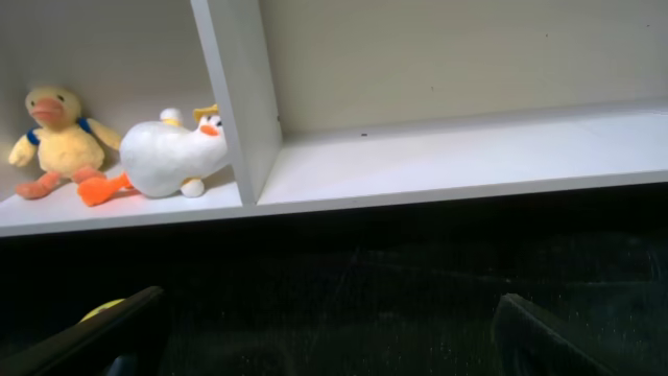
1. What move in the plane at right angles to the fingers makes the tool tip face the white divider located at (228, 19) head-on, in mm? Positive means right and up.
(-90, 66)
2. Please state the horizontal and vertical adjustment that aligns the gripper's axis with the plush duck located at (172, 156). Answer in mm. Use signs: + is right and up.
(-153, -48)
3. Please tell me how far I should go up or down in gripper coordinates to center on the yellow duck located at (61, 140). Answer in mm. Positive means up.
-62
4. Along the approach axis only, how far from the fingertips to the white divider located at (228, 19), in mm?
238
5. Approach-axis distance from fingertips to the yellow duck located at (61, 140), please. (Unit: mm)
299
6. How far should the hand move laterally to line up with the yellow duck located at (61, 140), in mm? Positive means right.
-323
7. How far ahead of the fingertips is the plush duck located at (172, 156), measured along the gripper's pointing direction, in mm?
220
